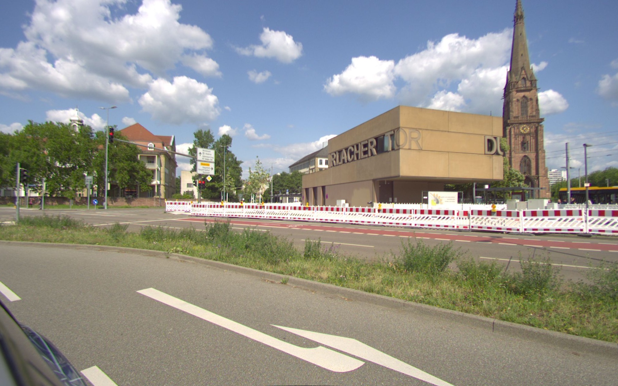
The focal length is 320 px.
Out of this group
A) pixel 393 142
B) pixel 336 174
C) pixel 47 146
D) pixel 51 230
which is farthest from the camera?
pixel 47 146

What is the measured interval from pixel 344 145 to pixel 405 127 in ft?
28.6

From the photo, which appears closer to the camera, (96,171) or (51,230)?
(51,230)

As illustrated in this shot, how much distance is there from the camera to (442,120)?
74.4 ft

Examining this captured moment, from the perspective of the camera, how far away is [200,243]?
933 centimetres

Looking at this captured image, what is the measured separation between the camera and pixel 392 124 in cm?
2223

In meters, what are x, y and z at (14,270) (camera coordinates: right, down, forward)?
(-5.96, 1.57, 6.60)

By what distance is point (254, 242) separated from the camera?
832cm

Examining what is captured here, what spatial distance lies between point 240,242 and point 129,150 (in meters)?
80.3

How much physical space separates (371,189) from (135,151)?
236 ft

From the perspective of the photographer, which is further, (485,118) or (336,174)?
(336,174)

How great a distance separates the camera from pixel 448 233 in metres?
14.7

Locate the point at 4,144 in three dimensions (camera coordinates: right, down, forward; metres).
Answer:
(-66.26, -10.25, 71.02)

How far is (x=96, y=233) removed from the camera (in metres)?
12.7

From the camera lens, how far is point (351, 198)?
2829 cm

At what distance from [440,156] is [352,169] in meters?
7.87

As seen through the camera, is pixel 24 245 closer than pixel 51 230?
Yes

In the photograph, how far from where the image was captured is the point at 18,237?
10.8 metres

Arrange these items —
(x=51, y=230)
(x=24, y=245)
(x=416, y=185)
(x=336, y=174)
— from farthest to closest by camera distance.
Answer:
(x=336, y=174), (x=416, y=185), (x=51, y=230), (x=24, y=245)

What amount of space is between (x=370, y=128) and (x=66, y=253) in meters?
21.3

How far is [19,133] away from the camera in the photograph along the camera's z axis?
69727 mm

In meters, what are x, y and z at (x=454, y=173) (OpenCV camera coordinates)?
(10.68, -1.26, 22.80)

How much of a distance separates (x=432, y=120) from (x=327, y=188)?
13713mm
